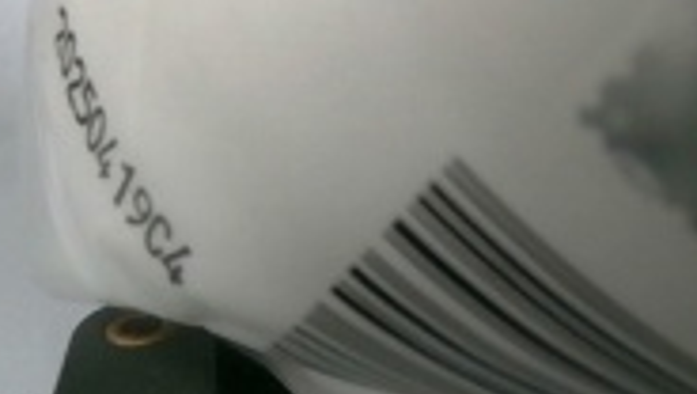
### Depth reading at the surface at <505, 89> (centimetres)? Tell me briefly.
5.1 cm from the camera.

### What's the depth to the surface at <145, 35> (centimetres)? Tell me briefly.
I'd say 6.8 cm.

### Report the depth value at the surface at <138, 54>. Answer in centimetres. Tell me briefly.
Maybe 6.9 cm.

### Give the depth of the surface at <308, 157> relative to the camera. Answer in centimetres. Tell me briefly.
The surface at <308, 157> sits about 6.1 cm away.

